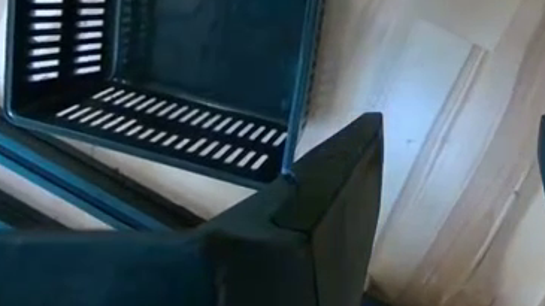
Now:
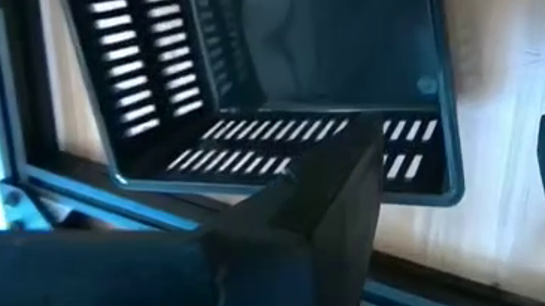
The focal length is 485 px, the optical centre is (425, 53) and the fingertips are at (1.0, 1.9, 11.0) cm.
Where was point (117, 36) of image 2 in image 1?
out of view
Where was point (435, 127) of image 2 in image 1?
[284, 138]
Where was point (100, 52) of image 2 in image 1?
[29, 9]
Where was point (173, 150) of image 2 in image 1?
[65, 101]
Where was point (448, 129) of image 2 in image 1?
[290, 142]
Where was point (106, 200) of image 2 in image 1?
out of view
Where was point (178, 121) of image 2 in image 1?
[75, 79]
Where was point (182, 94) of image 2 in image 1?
[85, 58]
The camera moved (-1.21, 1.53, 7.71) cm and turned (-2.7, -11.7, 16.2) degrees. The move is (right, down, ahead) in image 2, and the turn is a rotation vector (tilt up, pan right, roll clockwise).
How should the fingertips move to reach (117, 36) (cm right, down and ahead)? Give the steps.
Same point in image 1: out of view, so can't triangulate
Depth by eye ≈ 20.7 cm
Right of the camera ≈ -13.3 cm
Down from the camera ≈ -0.7 cm
From the fingertips = (right, down, depth) − fingertips = (-13.3, -0.7, 20.7) − (1.0, 1.9, 11.0) = (-14.3, -2.6, 9.7) cm
Between the fingers? no
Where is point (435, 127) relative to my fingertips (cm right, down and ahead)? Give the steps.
Same point in image 1: (284, 138)
Lens distortion: small
With the camera's turn undone = (284, 138) rotated by (2.7, 11.7, -16.2) degrees = (411, 133)
Disparity in x = 411 − 435 = -24 px
Pixels from centre = 411 − 425 = -14 px
Depth = (focal length × move right − pixels from centre × move ahead) ÷ disparity = (485 × (-1.21) − (-14) × 7.71) ÷ (-24) = (-586.85 − (-107.94)) ÷ (-24) = -478.91 ÷ (-24) = 20.0 cm
Right of the camera = (x − centre x) × depth ÷ focal length = (435 − 425) × 20.0 ÷ 485 = 0.4 cm
Down from the camera = (y − centre y) × depth ÷ focal length = (127 − 53) × 20.0 ÷ 485 = 3.1 cm
From the fingertips = (right, down, depth) − fingertips = (0.4, 3.1, 20.0) − (1.0, 1.9, 11.0) = (-0.6, 1.2, 9.0) cm
Between the fingers? no
